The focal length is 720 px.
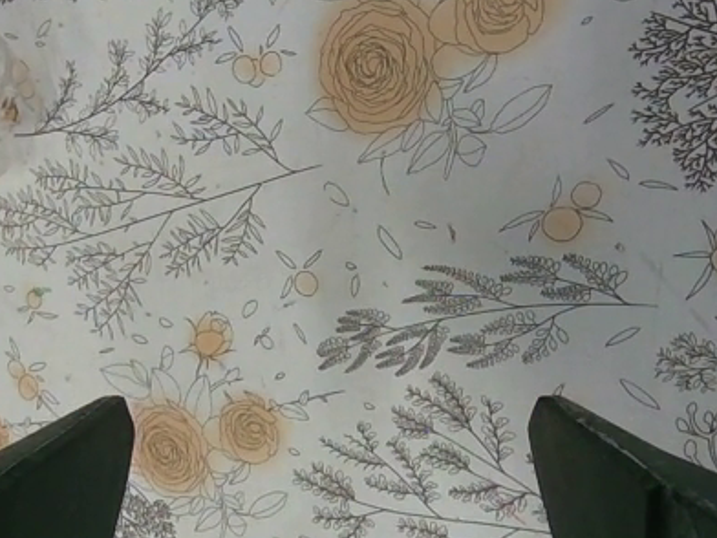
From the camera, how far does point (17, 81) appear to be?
0.954 feet

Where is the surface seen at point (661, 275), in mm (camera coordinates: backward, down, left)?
(-211, 2, -88)

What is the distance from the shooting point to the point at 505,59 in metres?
0.220

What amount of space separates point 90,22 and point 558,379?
21.3 cm

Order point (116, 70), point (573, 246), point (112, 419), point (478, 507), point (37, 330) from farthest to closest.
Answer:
point (37, 330)
point (116, 70)
point (478, 507)
point (573, 246)
point (112, 419)

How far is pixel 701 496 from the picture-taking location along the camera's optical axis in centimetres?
8.8

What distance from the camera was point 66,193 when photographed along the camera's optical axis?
289 mm

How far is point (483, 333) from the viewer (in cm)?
23.4

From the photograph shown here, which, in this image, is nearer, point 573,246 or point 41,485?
point 41,485

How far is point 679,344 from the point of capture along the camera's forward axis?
0.696ft

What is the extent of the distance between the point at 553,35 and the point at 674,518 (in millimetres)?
162

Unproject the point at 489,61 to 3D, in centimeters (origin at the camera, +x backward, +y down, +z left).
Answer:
(-22.2, -6.2, -3.9)

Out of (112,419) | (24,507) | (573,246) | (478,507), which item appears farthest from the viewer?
(478,507)

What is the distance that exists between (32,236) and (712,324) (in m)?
0.259

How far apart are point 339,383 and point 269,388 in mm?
29

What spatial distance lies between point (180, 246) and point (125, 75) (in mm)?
66

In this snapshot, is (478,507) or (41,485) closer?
(41,485)

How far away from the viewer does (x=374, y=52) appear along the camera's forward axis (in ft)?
0.769

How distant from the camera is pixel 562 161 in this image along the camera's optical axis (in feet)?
0.714

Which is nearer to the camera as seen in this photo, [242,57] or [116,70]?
[242,57]

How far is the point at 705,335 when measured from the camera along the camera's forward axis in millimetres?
209

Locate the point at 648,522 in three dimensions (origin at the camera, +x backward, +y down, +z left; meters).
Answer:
(-0.093, 0.034, -0.038)
